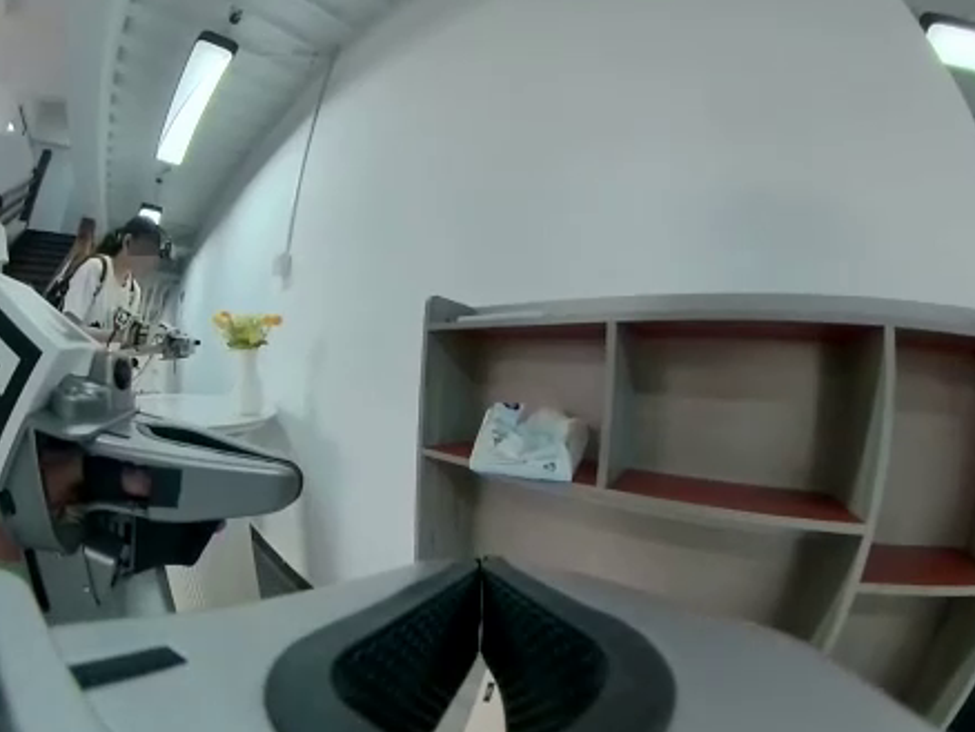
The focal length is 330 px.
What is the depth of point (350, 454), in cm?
93.2
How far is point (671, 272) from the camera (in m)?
0.46
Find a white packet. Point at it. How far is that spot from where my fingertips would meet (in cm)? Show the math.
Where the fingertips would meet: pixel (467, 553), depth ~ 10.7 cm
White packet: pixel (526, 441), depth ~ 45.4 cm
Ahead = object depth - fingertip depth = 45.4 - 10.7 = 34.7 cm
Right of the fingertips ~ 5.9 cm
Down from the fingertips ~ 1.1 cm
Total distance = sqrt(ahead**2 + right**2 + down**2) = sqrt(34.7**2 + 5.9**2 + 1.1**2) = 35.2 cm
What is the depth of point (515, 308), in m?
0.60
